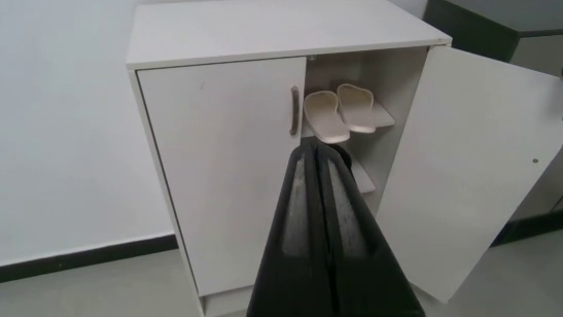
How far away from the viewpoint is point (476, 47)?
0.69m

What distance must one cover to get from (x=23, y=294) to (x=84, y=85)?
0.71m

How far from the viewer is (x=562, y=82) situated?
1.614 ft

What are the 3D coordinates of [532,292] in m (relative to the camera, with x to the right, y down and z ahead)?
(0.827, 0.442, 1.094)

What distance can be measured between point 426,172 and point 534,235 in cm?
87.2

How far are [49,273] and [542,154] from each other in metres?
1.30

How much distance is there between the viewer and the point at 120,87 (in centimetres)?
75.5

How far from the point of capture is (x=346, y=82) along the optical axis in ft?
2.91

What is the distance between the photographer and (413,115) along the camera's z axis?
660 millimetres

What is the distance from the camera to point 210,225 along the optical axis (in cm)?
69.1

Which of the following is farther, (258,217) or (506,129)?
(258,217)

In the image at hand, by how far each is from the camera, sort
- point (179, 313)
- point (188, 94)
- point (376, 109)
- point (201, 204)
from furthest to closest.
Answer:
point (179, 313) → point (376, 109) → point (201, 204) → point (188, 94)

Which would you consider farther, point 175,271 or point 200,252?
point 175,271

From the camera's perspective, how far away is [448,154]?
66.1 centimetres

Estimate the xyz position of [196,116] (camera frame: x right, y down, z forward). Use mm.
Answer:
(-129, -63, 520)

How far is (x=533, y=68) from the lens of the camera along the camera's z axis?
0.67 meters

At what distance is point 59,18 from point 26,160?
36.1cm

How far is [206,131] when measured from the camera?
54.2 cm

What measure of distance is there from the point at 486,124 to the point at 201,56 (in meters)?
0.49

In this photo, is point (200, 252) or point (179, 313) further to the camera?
point (179, 313)

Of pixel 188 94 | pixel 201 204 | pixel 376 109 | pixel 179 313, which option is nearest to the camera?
pixel 188 94

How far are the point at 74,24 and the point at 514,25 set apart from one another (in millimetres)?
827

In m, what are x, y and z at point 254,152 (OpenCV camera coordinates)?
(-0.046, -0.010, 0.601)
